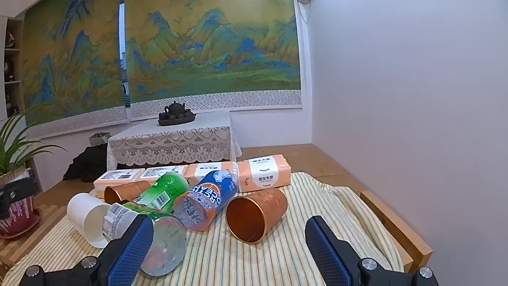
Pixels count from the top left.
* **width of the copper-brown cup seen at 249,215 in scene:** 6.3 cm
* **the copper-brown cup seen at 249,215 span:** 9.7 cm
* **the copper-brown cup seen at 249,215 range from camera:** 33.3 cm
